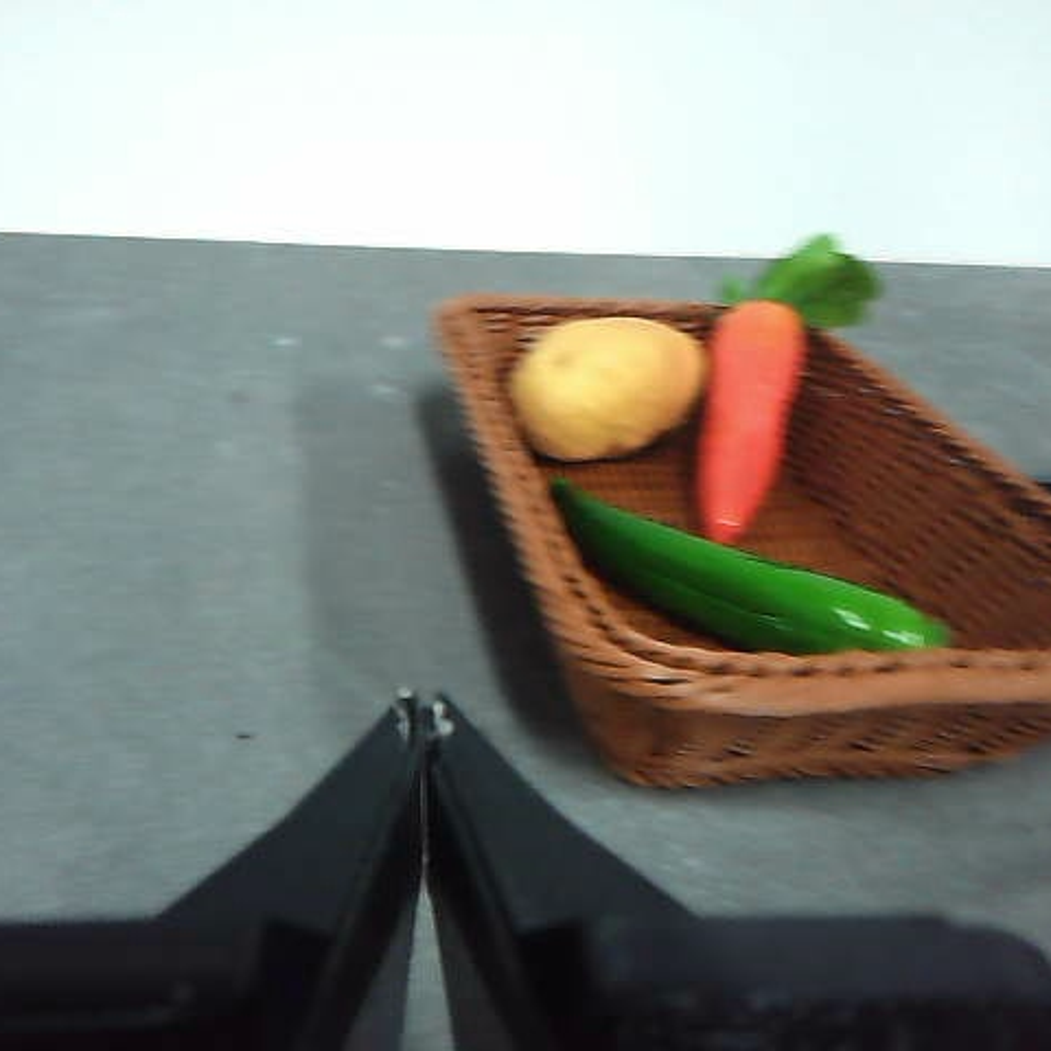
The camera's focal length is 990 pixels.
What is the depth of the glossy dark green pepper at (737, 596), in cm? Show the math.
Physical span ~ 3.0 cm
Endpoints: (722, 639), (752, 554)
Apparent span = sqrt((752 - 722)**2 + (639 - 554)**2) = 90 px
Depth = focal length * physical span / apparent span = 990 * 3.0 / 90 = 33.0 cm
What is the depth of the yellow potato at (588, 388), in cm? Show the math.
Physical span ~ 8.7 cm
Endpoints: (511, 388), (701, 388)
Apparent span = 701 - 511 = 190 px
Depth = focal length * physical span / apparent span = 990 * 8.7 / 190 = 45.3 cm
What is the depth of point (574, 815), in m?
0.286
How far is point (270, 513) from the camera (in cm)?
41.2
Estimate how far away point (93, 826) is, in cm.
26.7
